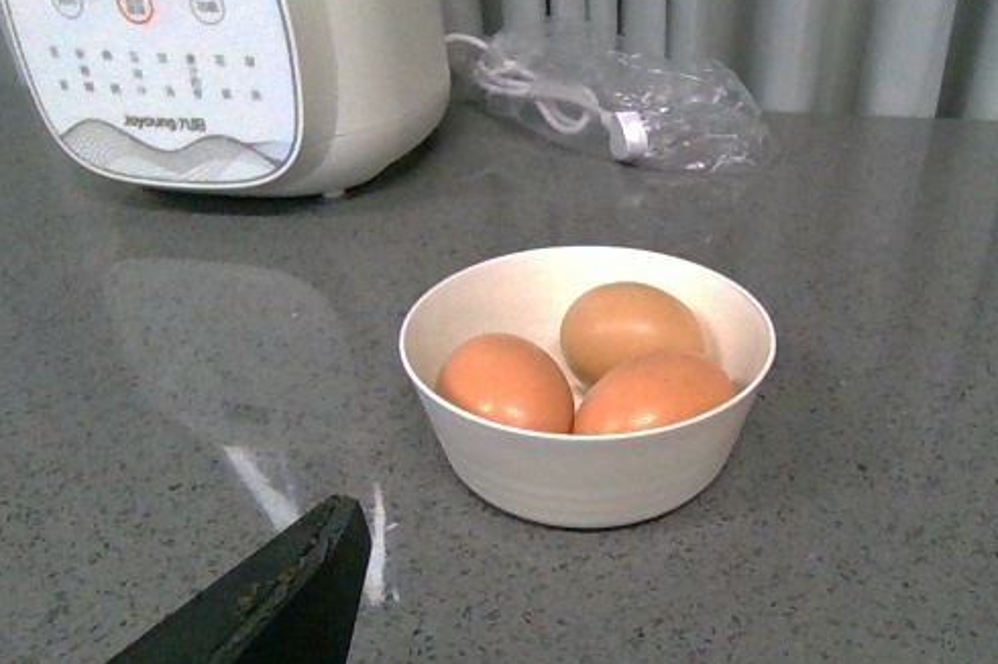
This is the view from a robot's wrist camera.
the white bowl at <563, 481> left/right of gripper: Left
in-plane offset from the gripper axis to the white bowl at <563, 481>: Left: 2.3 cm / down: 7.7 cm
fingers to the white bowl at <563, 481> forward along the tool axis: 9.9 cm
